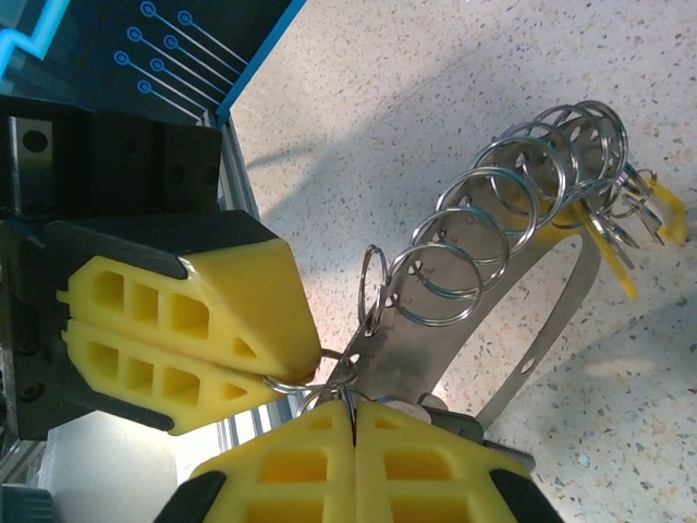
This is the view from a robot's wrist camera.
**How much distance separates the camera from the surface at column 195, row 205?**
It's roughly 15.3 cm from the lens.

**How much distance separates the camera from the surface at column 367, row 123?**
It's roughly 34.1 cm from the lens.

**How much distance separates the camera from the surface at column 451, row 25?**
It's roughly 30.9 cm from the lens.

